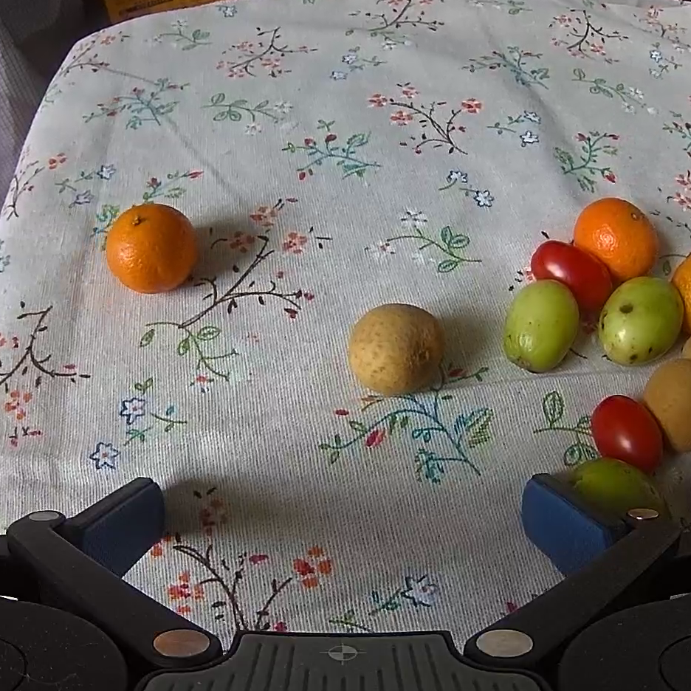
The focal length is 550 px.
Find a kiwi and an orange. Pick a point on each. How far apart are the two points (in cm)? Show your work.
Kiwi: at (399, 341), depth ≈ 15.4 cm
Orange: at (152, 238), depth ≈ 17.6 cm
Offset in the image plane ≈ 8.7 cm
Depth offset = 17.6 - 15.4 = 2.2 cm
Distance = √(offset in the image plane² + depth offset²) = √(8.7² + 2.2²) = 9.0 cm
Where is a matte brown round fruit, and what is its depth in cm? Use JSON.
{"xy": [681, 394], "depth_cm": 14.2}
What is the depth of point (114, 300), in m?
0.191
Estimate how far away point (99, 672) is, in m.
0.052
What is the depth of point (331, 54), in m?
0.276
